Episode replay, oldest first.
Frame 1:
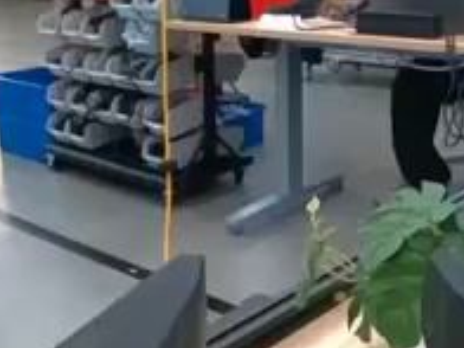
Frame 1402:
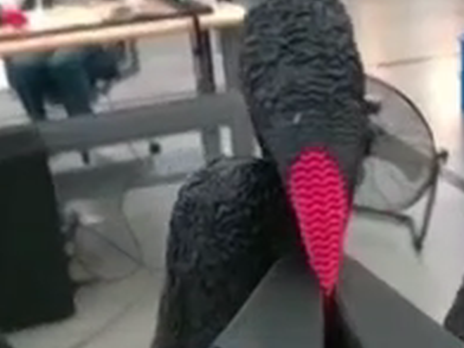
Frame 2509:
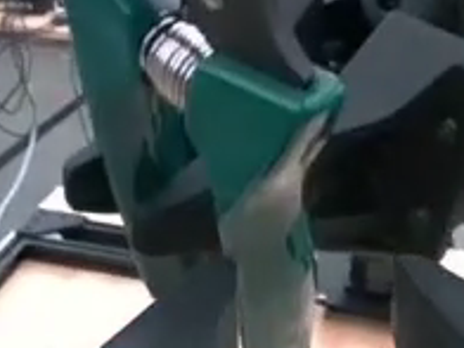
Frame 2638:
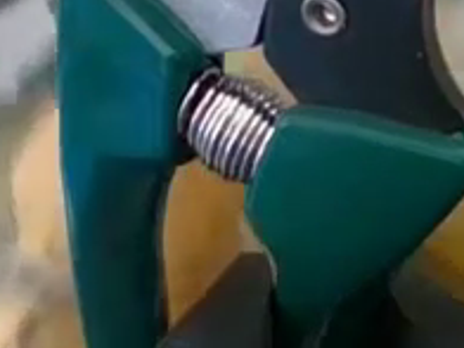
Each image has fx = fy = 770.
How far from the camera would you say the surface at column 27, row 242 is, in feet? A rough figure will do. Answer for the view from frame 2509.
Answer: About 3 ft
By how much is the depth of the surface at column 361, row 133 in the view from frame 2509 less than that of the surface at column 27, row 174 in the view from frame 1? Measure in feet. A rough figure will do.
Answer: 12 ft
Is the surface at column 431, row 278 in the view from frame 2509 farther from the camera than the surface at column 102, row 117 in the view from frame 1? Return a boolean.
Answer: False
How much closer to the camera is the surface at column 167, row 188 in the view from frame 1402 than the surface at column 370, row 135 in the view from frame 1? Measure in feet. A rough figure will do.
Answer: 3 ft
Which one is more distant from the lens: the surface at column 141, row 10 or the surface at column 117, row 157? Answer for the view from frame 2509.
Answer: The surface at column 117, row 157
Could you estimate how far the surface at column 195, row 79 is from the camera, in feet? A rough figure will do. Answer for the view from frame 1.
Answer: About 11 ft
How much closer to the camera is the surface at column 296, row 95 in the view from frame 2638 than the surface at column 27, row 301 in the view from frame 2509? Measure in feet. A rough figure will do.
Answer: 2 ft
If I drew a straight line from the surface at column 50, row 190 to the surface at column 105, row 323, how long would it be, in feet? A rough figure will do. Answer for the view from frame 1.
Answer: About 12 ft
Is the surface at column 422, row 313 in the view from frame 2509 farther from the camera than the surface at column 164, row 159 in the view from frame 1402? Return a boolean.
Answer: False
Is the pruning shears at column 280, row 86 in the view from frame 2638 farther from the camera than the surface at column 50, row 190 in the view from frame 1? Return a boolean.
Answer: False
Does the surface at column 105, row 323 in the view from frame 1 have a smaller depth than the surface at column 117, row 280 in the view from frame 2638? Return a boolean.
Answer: True
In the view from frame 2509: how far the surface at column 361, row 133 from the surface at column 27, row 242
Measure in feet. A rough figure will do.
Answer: About 2 ft
